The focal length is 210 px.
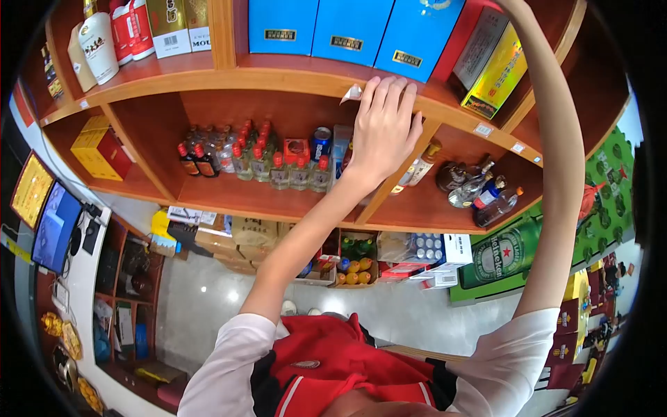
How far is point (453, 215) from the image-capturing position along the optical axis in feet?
2.559

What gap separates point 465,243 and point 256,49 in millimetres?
1433

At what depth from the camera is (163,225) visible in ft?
4.008

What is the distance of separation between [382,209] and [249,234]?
54.7cm

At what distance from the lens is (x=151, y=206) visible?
6.407 feet

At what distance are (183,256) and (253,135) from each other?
52.70 inches

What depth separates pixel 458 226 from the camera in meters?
0.762

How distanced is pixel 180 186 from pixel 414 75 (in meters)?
0.776

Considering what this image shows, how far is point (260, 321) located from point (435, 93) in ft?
1.463

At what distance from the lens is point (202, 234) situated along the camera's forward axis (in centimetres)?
88.5

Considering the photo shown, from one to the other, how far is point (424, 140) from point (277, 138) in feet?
1.659

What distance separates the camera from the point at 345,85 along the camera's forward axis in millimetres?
266

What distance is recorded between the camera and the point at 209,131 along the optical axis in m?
0.641

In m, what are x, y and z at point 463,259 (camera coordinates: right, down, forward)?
(0.869, 0.390, 1.073)

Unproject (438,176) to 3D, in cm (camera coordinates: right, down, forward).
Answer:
(48.6, -8.2, 80.2)

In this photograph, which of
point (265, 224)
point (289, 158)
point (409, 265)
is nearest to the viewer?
point (289, 158)

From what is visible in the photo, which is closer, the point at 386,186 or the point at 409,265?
the point at 386,186

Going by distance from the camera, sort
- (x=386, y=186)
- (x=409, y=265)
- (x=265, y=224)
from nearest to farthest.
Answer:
(x=386, y=186) < (x=265, y=224) < (x=409, y=265)

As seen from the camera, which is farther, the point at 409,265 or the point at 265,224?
the point at 409,265

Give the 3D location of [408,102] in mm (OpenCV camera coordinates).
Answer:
(116, -125, 251)

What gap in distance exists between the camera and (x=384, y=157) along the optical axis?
0.290 meters

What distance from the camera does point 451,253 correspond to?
1.074 meters
